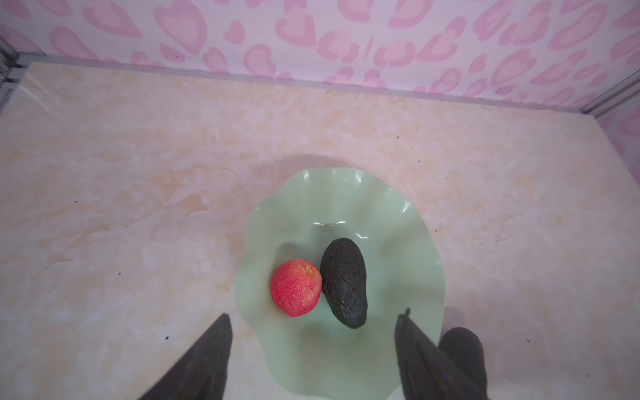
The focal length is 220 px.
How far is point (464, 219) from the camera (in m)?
0.357
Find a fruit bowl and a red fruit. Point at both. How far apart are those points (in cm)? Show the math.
Fruit bowl: at (327, 360), depth ≈ 22.3 cm
Red fruit: at (296, 279), depth ≈ 22.8 cm
Gap in the image plane ≈ 8.0 cm
Depth gap = 22.8 − 22.3 = 0.5 cm
Distance = √(gap in the image plane² + depth gap²) = √(8.0² + 0.5²) = 8.0 cm
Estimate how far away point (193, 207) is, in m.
0.299
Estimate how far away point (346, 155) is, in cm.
36.8
